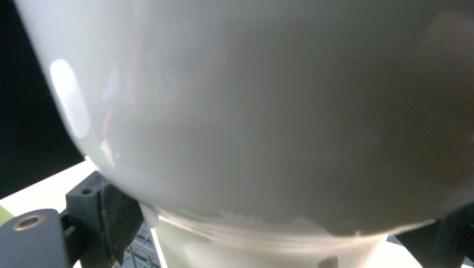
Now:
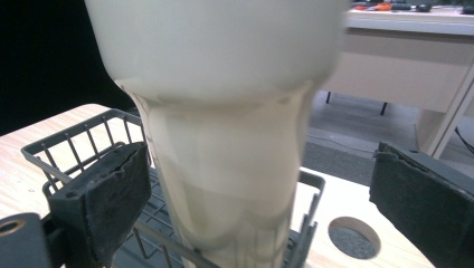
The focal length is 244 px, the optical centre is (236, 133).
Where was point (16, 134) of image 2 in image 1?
[35, 187]
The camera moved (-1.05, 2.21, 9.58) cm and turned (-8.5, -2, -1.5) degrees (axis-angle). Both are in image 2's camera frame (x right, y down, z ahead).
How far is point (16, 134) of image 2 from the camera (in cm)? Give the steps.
Match in image 1: (35, 187)
Lens distortion: small
Without the rotation = (35, 187) rotated by (8.5, 2, 1.5) degrees = (52, 144)
Disparity in x = 52 - 16 = 36 px
Pixels from centre = 52 - 236 = -184 px
Depth = (focal length * move right - pixels from centre * move ahead) / disparity = (244 * (-1.05) - (-184) * 9.58) / 36 = (-256.2 - (-1762.72)) / 36 = 1506.52 / 36 = 41.8 cm
